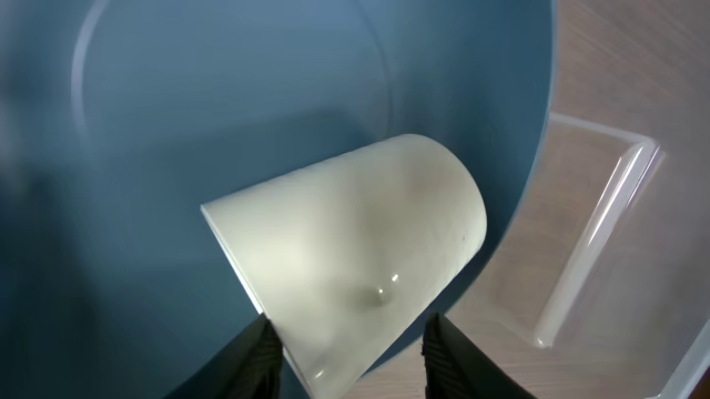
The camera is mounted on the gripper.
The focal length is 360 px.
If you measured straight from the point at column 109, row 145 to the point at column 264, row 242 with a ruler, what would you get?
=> about 2.8 inches
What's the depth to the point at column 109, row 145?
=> about 4.8 inches
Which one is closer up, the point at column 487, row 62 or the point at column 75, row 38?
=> the point at column 75, row 38
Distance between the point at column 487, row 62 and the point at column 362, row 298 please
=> about 4.0 inches
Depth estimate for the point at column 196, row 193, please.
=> about 5.6 inches
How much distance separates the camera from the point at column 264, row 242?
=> about 3.8 inches
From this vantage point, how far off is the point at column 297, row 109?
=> about 5.8 inches
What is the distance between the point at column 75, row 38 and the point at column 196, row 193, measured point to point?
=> about 2.4 inches
